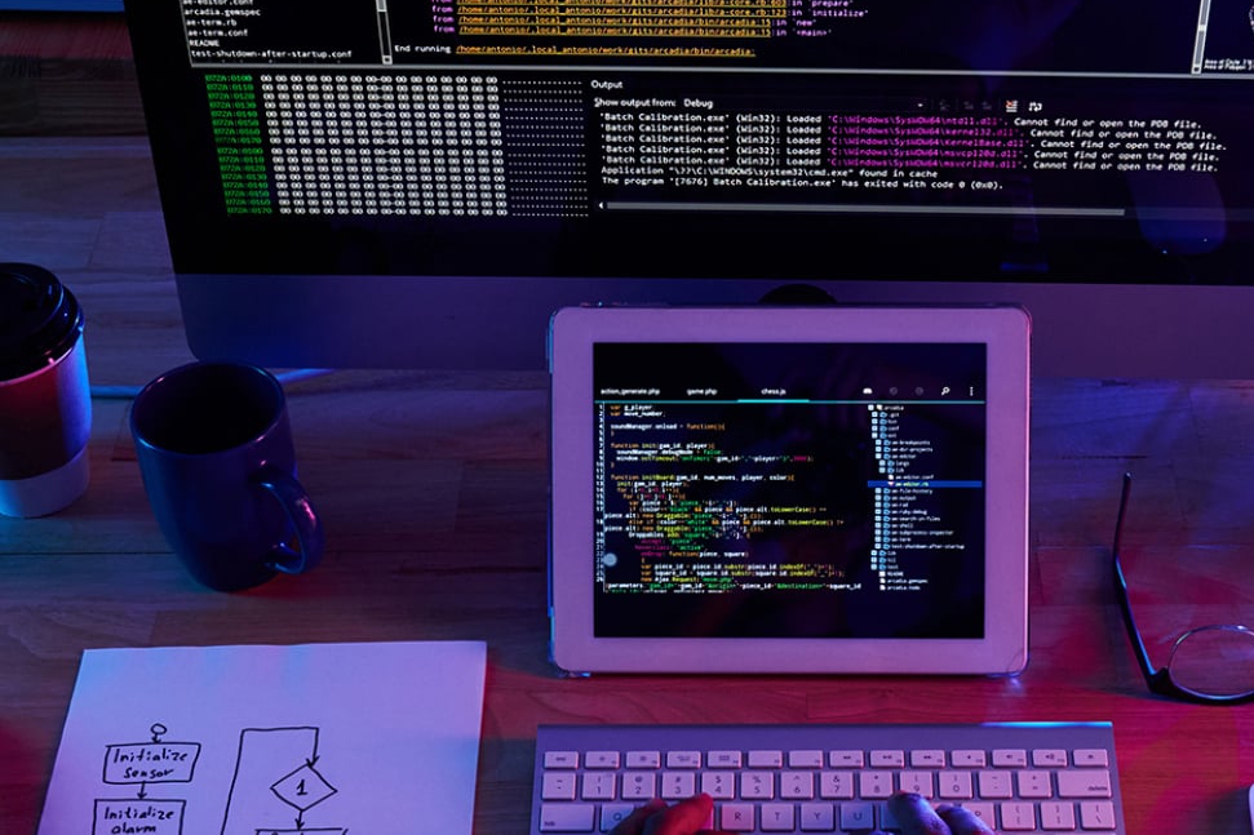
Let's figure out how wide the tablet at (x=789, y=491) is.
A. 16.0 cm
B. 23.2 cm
B.
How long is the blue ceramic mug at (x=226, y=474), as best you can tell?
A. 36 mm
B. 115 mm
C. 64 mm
B.
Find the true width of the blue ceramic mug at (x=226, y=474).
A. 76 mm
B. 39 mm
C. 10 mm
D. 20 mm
A.
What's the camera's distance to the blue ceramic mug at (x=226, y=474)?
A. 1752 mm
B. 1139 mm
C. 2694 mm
B.
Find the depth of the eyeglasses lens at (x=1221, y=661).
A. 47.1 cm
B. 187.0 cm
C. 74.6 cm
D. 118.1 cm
D.
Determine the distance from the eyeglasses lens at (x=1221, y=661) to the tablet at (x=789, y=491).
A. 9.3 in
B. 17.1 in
A.
